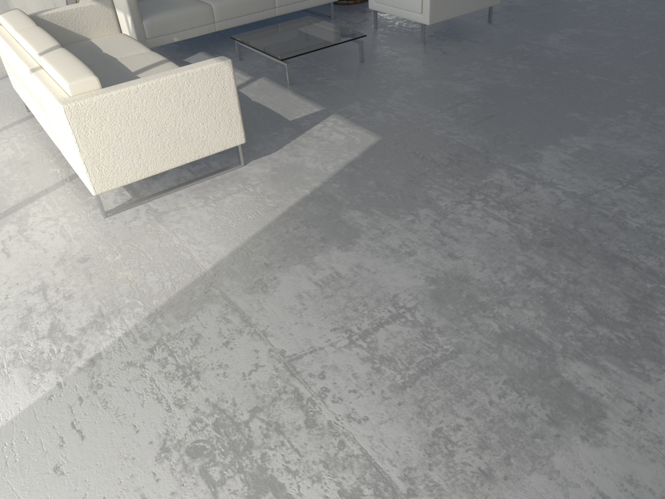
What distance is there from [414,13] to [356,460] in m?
3.77

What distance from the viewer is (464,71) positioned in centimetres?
400

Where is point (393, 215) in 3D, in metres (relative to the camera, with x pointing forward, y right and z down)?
(2.63, 0.28, -0.16)

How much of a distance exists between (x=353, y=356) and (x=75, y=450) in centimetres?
91

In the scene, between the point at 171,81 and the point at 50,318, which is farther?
the point at 171,81

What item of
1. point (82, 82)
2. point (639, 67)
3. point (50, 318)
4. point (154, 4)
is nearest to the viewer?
point (50, 318)

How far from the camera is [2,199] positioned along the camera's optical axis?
3009mm

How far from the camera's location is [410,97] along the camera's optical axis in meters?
3.70

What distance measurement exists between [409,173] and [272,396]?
149cm

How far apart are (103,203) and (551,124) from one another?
2459 mm

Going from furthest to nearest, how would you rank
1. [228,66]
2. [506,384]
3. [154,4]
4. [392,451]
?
1. [154,4]
2. [228,66]
3. [506,384]
4. [392,451]

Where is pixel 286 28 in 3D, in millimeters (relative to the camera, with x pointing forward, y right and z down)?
(4487, -357, -1723)

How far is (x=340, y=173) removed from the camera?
2970 millimetres

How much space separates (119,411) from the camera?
1838mm

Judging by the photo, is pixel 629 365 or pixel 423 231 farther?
pixel 423 231

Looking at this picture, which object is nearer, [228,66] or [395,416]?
[395,416]

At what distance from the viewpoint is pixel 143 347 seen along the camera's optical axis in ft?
6.77

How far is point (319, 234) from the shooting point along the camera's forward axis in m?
2.55

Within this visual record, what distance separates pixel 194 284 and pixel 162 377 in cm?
49

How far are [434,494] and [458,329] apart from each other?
2.08 ft

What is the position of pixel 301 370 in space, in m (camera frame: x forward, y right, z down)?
(1.92, -0.10, 0.40)

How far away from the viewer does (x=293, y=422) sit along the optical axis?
1.76 m

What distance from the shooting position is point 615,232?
2.41 metres
